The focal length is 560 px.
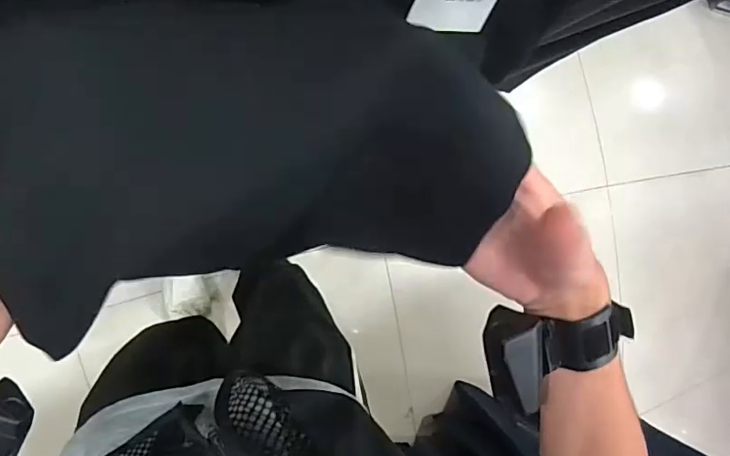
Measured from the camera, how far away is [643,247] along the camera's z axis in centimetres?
155.8

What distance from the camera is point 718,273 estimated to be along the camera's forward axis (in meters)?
1.75

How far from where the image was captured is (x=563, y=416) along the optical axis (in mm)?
347

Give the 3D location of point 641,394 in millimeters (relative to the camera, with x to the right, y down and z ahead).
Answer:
(904, 457, 1577)

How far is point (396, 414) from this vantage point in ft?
4.73

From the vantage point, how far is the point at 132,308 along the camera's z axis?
1.20m

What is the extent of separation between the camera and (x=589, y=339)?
319 millimetres

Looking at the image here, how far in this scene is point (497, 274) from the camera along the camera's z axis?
323mm

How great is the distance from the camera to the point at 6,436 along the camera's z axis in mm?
230

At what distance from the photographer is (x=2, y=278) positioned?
20.5 cm
